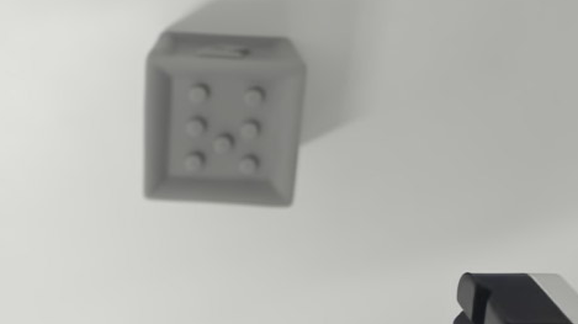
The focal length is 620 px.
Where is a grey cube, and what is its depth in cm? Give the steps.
Pixel: (224, 94)
Endpoints: (145, 114), (299, 122)
Size in pixels = √((299 − 145)² + (122 − 114)²) = 154 px
Real size ≈ 5.4 cm
Depth = focal length × real size / size in pixels = 620 × 5.4 / 154 = 21.7 cm
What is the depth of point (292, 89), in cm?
21.4
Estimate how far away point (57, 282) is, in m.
0.297
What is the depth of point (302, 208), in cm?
28.5
